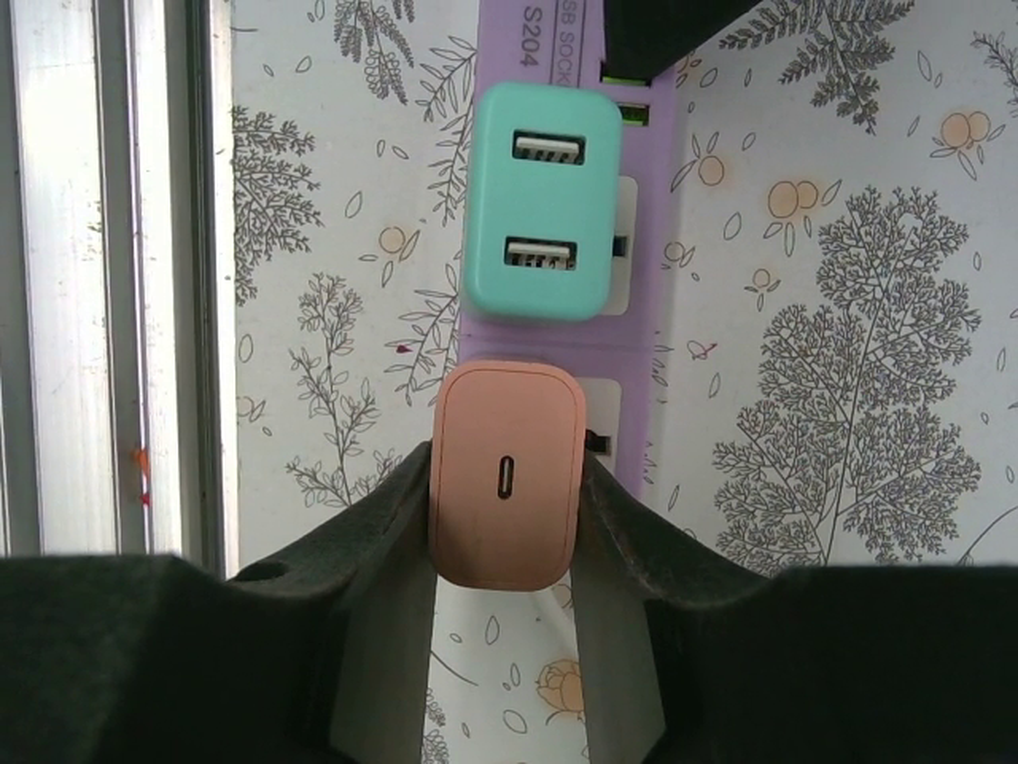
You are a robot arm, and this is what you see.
In reality, the teal charger is 1.0 in wide.
